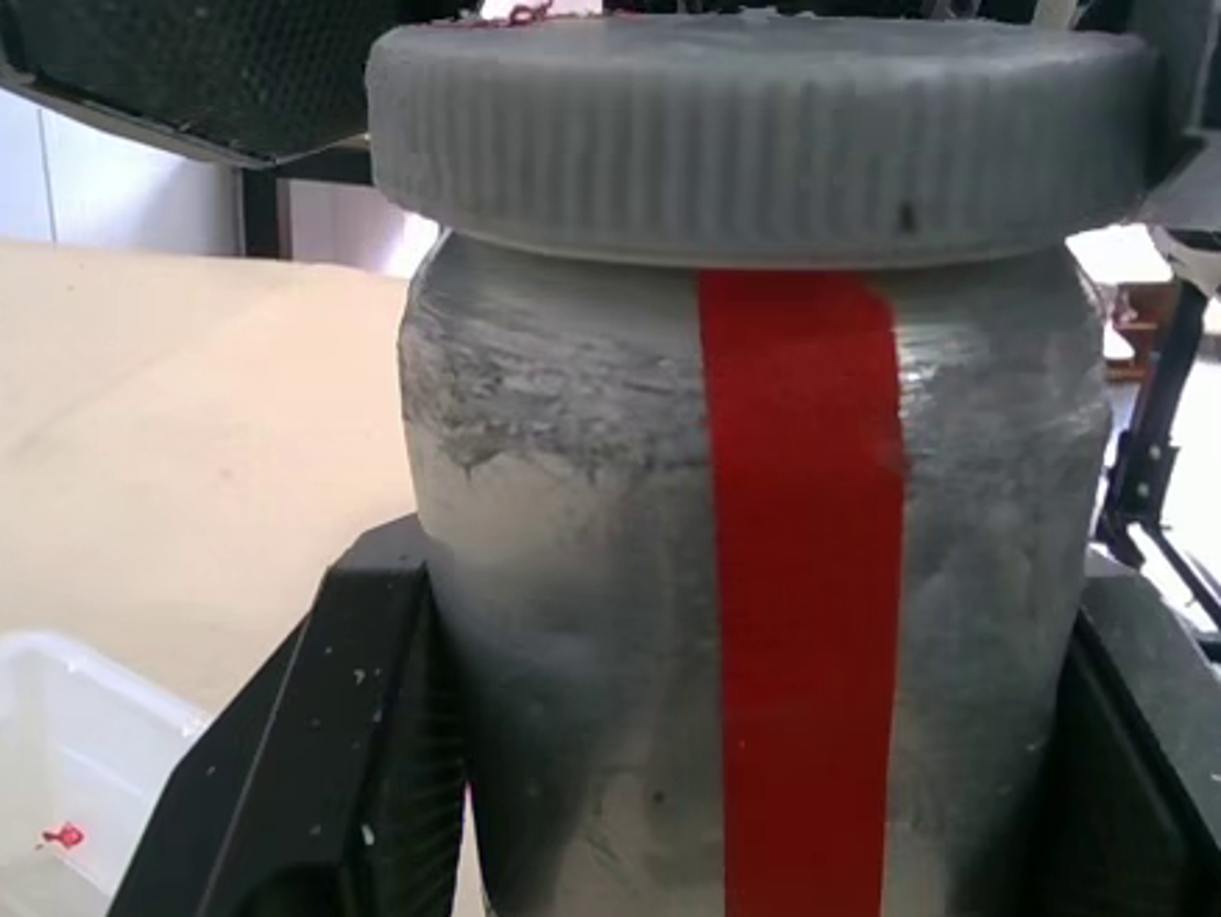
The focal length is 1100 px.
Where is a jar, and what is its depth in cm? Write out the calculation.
Location: (759, 720)
Edges: (433, 575), (1080, 575)
Span in pixels = 1080 - 433 = 647 px
Physical span: about 4.1 cm
Distance from the camera = focal length * physical span / span in pixels = 1100 * 4.1 / 647 = 7.0 cm
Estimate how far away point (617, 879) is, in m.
0.071
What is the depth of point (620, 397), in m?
0.060
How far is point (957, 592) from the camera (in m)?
0.063
